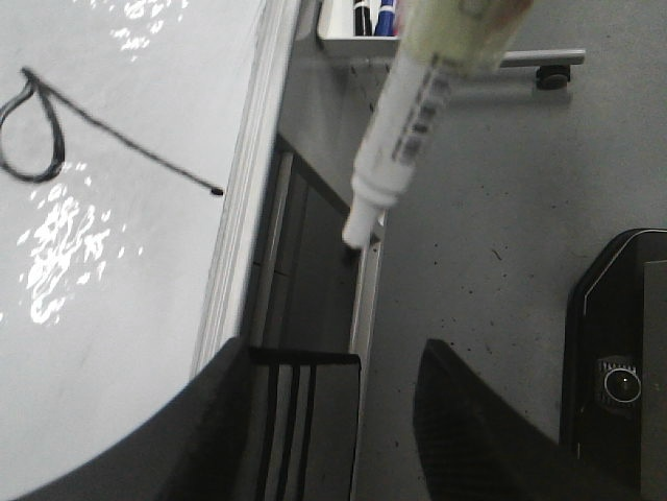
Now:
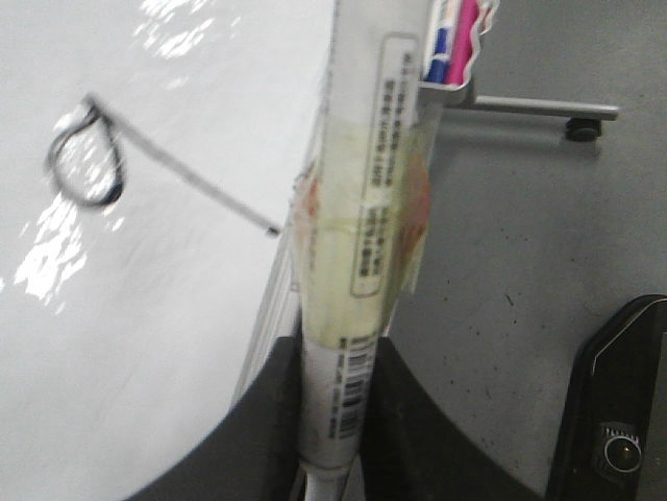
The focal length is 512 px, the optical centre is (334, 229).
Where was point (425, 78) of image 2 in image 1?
[374, 31]
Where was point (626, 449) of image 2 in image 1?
[625, 380]
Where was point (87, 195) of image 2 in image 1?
[26, 169]
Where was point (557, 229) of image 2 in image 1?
[536, 179]
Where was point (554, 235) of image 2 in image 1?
[534, 185]
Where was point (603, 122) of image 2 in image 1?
[572, 67]
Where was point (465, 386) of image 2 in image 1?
[464, 344]
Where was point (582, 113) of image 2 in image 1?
[548, 60]
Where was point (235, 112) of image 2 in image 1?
[167, 75]
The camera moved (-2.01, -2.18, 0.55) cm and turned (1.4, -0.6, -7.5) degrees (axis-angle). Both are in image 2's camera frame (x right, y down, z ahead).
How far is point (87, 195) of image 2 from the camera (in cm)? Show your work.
Match in image 1: (26, 169)
Lens distortion: small
Corrected for the turn = (26, 169) rotated by (-1.4, 0.6, 7.5) degrees = (44, 143)
Shift in y = 143 - 195 = -52 px
Pixels from centre = 143 - 229 = -86 px
Depth = (focal length × move down - pixels from centre × move ahead) / shift = (512 × (-2.18) - (-86) × 0.55) / (-52) = (-1116.16 - (-47.3)) / (-52) = -1068.86 / (-52) = 20.6 cm
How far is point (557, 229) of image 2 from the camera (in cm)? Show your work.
Match in image 1: (536, 179)
Lens distortion: small
Corrected for the turn = (536, 179) rotated by (-1.4, 0.6, 7.5) degrees = (546, 219)
Shift in x = 546 - 557 = -11 px
Pixels from centre = 546 - 334 = 212 px
Depth = (focal length × move right - pixels from centre × move ahead) / shift = (512 × (-2.01) - 212 × 0.55) / (-11) = (-1029.12 - 116.6) / (-11) = -1145.72 / (-11) = 104.2 cm
